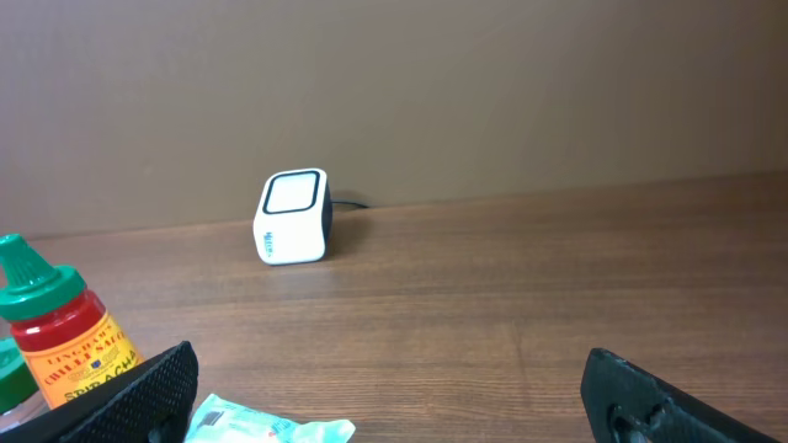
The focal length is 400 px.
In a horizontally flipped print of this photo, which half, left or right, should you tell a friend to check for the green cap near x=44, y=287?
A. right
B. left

A.

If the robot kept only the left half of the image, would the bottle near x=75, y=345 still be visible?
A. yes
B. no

A.

